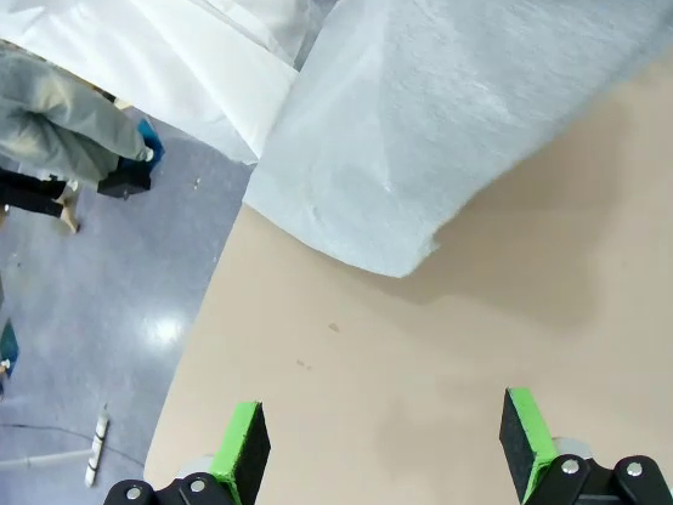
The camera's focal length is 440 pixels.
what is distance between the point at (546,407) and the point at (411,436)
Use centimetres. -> 13.7 cm.
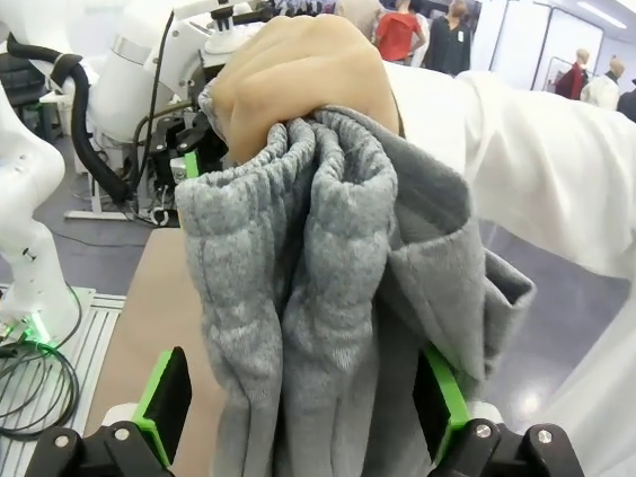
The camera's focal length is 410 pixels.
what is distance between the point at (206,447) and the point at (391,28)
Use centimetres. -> 384.3 cm.
